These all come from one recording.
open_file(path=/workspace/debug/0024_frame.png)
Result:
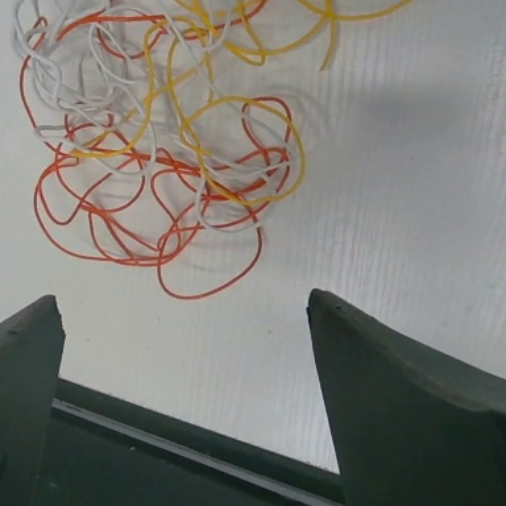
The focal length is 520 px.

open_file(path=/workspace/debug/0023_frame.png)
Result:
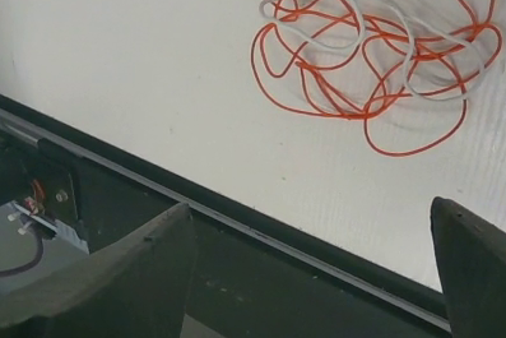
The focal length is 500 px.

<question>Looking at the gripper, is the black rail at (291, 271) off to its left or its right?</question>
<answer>Left</answer>
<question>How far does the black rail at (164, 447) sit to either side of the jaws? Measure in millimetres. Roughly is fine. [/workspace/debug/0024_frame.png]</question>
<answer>Left by 17 millimeters</answer>
